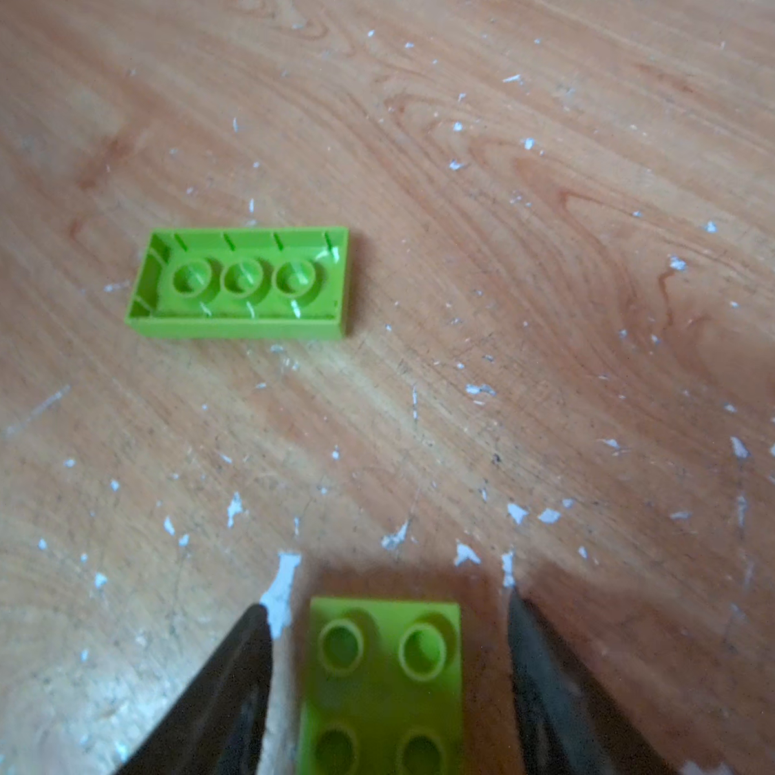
**how much to nudge the hand left or right for the studs-up lime brick
Report lengths in inches. Answer in a sentence.**
The left/right displacement of the studs-up lime brick relative to the tool tip is 0.1 inches left.

**How far does the studs-up lime brick lie from the point of view of this shot? Report lengths in inches. Answer in a sentence.**
The depth of the studs-up lime brick is 3.4 inches.

